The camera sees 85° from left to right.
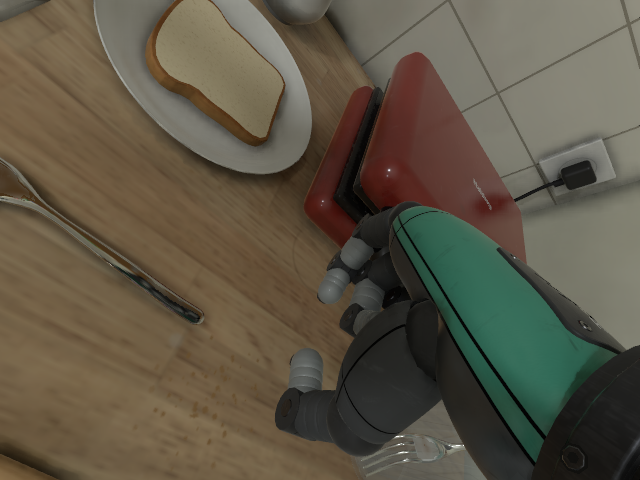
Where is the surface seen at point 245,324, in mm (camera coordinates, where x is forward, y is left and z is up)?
(264, 57, -64)

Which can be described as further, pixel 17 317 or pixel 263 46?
pixel 263 46

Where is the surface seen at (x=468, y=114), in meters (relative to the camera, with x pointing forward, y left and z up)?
(0.547, -0.234, 0.198)

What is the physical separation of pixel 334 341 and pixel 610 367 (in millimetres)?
279

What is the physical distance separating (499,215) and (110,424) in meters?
0.419

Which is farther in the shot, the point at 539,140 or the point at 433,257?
the point at 539,140

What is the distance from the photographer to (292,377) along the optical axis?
15.4cm

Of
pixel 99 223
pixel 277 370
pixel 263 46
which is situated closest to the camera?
pixel 99 223

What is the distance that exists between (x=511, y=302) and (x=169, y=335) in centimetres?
20.5

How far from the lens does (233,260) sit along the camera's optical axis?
0.272m

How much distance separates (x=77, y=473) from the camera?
17.3cm

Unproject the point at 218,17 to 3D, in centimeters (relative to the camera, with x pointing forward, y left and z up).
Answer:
(30.8, 9.0, 19.8)

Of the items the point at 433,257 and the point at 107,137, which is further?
the point at 107,137

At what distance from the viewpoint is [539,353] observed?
7.0 cm

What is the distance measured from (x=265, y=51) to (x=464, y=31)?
285 millimetres

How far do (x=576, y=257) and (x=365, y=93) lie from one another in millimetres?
419

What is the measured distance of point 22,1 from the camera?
211 millimetres

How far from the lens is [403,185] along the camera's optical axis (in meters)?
0.267

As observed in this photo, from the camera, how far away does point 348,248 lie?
0.188 metres

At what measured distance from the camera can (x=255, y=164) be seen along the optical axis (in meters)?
0.295

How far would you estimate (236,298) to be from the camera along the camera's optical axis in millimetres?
265

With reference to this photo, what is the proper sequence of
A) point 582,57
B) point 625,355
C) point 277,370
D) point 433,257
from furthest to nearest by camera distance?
point 582,57, point 277,370, point 433,257, point 625,355

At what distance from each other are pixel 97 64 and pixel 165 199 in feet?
0.333
